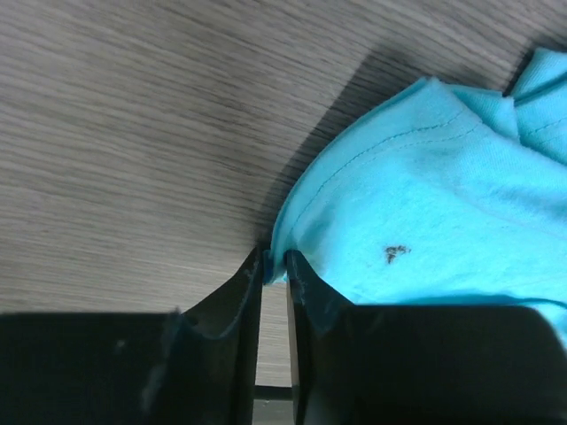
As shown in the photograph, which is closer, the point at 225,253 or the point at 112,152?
the point at 112,152

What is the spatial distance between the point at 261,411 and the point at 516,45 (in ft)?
0.884

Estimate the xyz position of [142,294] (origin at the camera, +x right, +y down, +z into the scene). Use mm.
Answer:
(-65, 37, 158)

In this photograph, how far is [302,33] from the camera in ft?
0.314

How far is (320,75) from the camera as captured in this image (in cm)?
10.4

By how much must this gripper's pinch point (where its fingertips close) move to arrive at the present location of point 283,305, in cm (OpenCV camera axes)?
(0.3, 2.8, 2.8)

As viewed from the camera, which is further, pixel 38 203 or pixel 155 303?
pixel 155 303

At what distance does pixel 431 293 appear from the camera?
0.602ft

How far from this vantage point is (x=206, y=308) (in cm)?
8.4

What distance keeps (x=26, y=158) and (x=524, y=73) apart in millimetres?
161

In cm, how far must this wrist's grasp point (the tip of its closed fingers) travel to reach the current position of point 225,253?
2.2

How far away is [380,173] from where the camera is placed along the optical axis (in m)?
0.128

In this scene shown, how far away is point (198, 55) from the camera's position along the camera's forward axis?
96mm

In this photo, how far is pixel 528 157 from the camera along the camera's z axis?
120mm

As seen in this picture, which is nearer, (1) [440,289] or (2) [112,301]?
(2) [112,301]

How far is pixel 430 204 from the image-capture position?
0.140m

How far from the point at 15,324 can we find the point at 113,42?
0.083 metres

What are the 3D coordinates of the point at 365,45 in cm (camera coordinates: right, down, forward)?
(2.3, -4.9, 10.0)

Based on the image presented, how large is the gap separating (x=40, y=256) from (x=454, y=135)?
160 millimetres

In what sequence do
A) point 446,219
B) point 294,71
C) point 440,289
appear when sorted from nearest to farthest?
point 294,71
point 446,219
point 440,289

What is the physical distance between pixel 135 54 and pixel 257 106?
37mm

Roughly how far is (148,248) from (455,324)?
0.129m

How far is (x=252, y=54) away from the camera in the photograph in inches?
3.84

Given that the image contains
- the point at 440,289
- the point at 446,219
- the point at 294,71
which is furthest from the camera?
the point at 440,289

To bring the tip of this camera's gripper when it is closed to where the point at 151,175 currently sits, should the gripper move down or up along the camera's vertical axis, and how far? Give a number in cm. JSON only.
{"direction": "up", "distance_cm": 3.1}

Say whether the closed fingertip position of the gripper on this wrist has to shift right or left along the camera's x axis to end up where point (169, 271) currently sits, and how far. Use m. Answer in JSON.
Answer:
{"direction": "left", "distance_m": 0.046}

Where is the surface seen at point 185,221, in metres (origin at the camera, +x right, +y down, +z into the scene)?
(-0.038, 0.003, 0.134)
